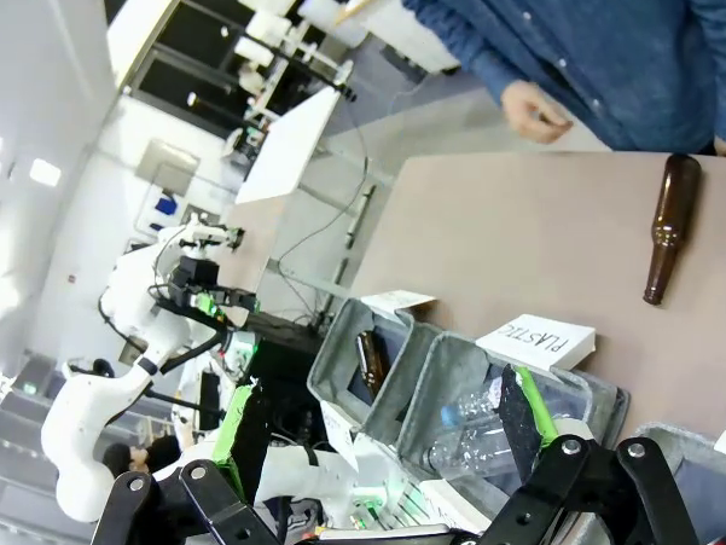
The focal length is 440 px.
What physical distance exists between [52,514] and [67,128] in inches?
146.84

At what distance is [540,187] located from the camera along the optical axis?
0.703 meters

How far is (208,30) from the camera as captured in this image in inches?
188.15

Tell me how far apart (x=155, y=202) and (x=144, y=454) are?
403.0cm

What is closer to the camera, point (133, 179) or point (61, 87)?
point (61, 87)

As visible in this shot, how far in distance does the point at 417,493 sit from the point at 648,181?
2.329ft

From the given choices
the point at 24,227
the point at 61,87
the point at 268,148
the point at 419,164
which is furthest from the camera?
the point at 24,227

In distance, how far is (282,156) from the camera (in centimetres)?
222.0

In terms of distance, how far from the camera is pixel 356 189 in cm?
325.9

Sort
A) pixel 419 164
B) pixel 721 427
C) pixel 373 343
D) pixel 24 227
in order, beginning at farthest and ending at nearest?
pixel 24 227
pixel 419 164
pixel 373 343
pixel 721 427

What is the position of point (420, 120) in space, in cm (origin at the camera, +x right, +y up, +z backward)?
(42.7, 112.7, -312.2)

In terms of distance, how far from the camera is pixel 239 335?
1942 mm

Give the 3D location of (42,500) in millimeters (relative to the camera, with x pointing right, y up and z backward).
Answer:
(-2997, -2104, -2920)

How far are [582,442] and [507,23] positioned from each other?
0.578 m

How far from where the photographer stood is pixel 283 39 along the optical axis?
15.231ft

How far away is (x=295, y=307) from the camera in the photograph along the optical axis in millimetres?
2618

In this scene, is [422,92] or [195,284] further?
[422,92]

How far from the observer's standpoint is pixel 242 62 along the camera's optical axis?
5074mm

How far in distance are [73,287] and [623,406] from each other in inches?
226.97

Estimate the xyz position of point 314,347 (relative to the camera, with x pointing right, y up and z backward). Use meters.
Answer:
(-0.233, -0.360, -2.101)

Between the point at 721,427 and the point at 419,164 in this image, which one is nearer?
the point at 721,427

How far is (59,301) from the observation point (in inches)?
179.90

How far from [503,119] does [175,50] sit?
4.510m
